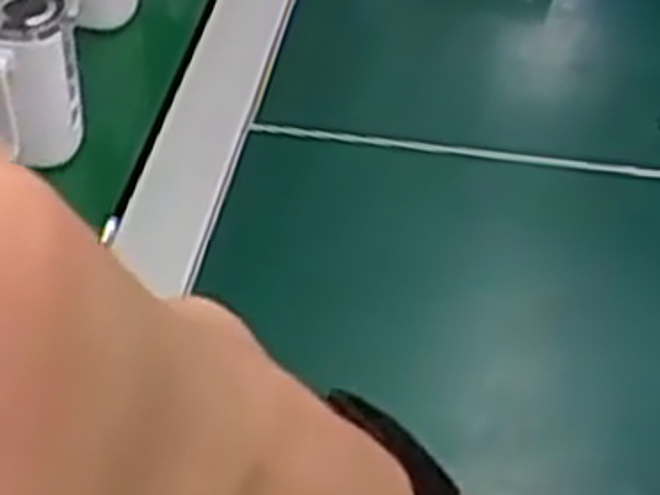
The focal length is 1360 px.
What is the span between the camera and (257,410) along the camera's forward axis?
0.641ft

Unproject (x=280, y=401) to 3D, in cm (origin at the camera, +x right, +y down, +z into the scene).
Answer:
(-0.7, 2.3, 20.2)

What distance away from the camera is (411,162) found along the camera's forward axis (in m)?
0.67

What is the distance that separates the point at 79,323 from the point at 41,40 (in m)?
0.49

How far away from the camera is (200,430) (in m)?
0.17

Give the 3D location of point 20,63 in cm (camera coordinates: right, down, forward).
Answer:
(-14.2, -8.4, 61.2)

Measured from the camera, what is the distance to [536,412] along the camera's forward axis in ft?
1.80

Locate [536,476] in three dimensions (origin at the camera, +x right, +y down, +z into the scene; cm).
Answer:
(7.7, 8.6, 52.2)

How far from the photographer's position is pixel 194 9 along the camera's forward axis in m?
0.91

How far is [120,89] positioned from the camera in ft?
2.60

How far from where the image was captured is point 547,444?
0.54 metres

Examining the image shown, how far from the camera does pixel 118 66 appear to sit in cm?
78.1

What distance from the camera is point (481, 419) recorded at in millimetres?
533

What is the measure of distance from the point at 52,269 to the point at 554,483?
0.41 metres
